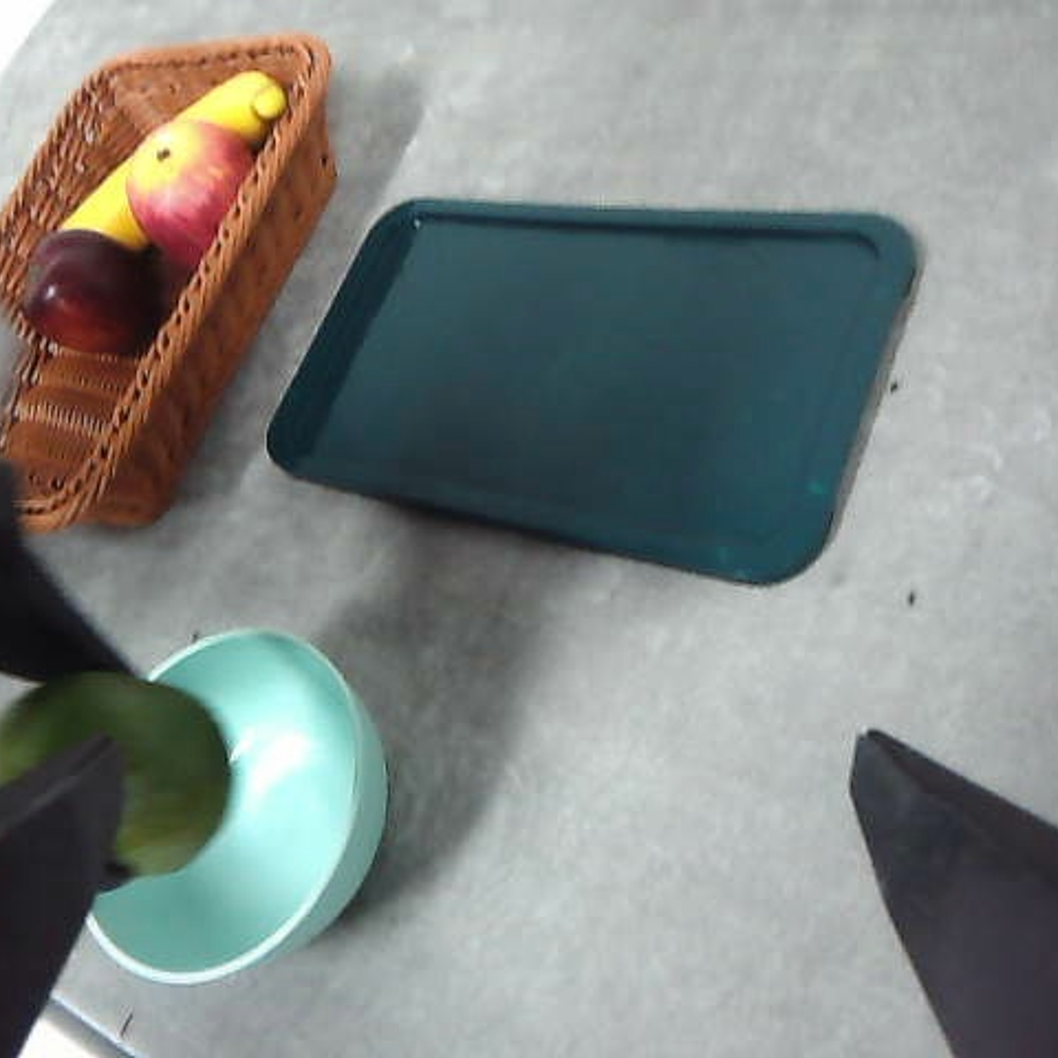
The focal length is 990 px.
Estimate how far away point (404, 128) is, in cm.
55.8
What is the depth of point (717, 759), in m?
0.34
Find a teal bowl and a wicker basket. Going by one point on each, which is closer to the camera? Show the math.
Teal bowl: pixel (283, 816), depth ≈ 39.2 cm
Wicker basket: pixel (228, 287), depth ≈ 48.9 cm
Depths: 39.2 < 48.9
Closer: teal bowl
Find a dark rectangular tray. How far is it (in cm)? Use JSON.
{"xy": [611, 375], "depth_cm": 42.1}
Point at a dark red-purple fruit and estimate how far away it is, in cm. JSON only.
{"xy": [87, 292], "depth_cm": 49.6}
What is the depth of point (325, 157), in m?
0.54
